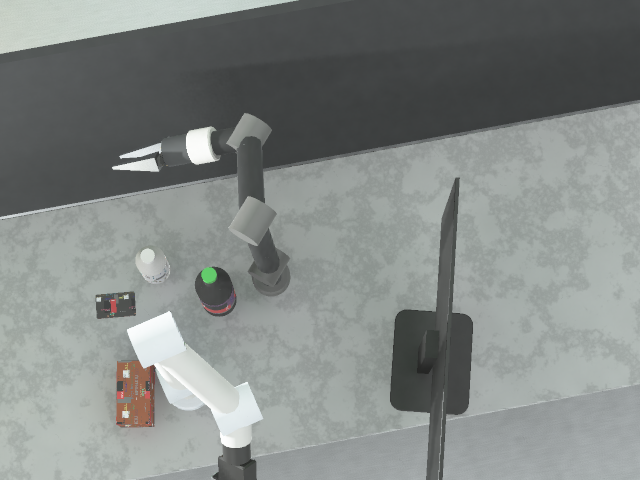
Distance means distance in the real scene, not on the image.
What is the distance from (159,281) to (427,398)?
633 mm

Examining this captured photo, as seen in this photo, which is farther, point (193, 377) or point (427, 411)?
point (427, 411)

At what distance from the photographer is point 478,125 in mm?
4062

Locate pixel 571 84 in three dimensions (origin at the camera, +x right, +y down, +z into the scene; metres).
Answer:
(0.632, -0.391, 3.841)

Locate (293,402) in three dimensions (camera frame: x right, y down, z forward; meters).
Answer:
(-0.057, 0.350, 3.290)

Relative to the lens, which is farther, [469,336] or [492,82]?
[492,82]

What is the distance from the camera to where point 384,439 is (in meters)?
3.934

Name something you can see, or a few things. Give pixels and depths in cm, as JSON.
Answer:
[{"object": "monitor", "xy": [435, 351], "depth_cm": 303.0}, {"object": "card", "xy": [115, 305], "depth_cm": 333.4}]

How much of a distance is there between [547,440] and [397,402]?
0.794 metres

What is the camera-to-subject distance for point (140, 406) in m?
3.207

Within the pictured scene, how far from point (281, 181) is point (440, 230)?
1.208ft

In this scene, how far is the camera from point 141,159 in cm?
298.7

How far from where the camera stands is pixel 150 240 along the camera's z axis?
11.037 ft

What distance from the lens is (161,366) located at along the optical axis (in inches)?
112.96

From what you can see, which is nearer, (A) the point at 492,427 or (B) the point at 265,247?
(B) the point at 265,247

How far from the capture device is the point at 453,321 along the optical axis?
10.876ft

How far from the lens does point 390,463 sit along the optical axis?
392.2cm

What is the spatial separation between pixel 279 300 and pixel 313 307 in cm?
7.6
